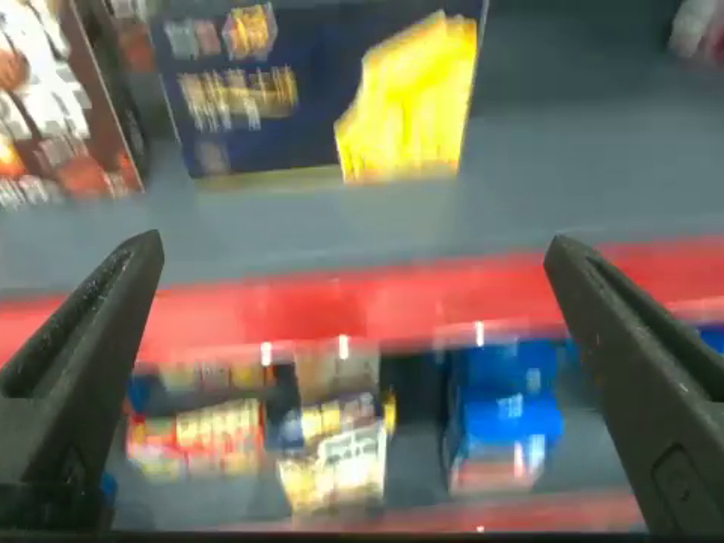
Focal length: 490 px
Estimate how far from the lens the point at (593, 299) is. 108 millimetres
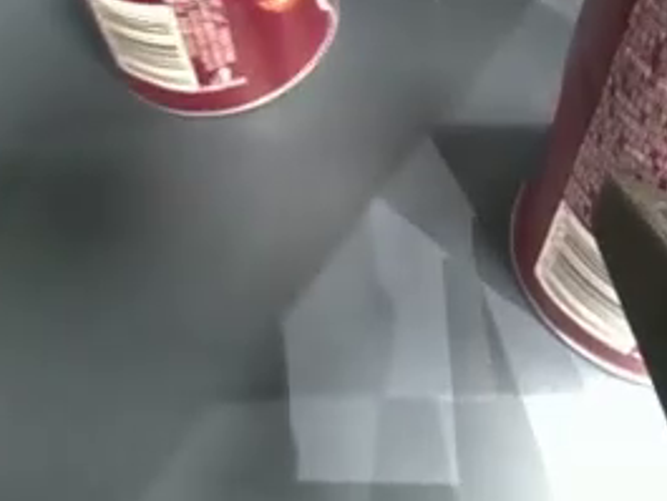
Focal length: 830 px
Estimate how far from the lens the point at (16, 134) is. 223 millimetres
